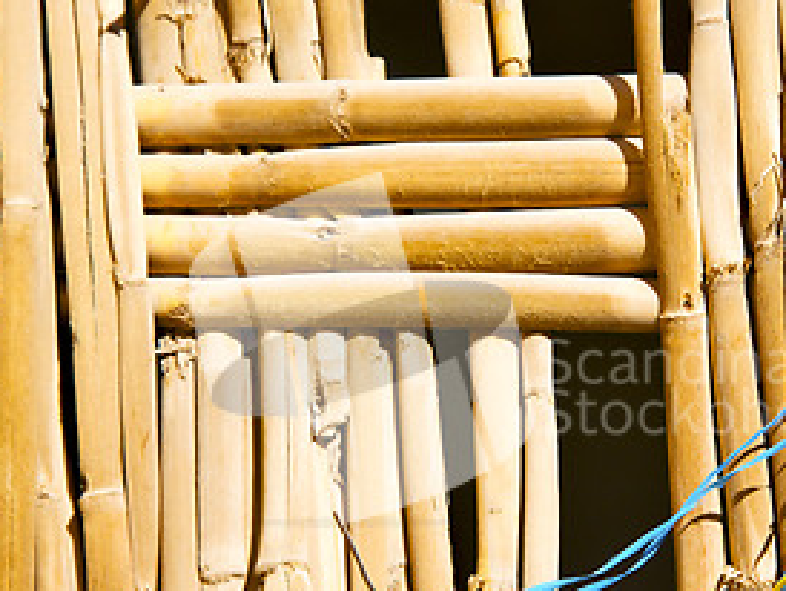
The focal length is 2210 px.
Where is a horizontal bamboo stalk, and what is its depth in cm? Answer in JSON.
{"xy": [382, 110], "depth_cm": 84.7}
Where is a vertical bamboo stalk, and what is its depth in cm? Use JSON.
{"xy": [537, 572], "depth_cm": 82.5}
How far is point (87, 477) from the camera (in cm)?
83.3
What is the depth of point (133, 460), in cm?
83.5
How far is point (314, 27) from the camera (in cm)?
86.4
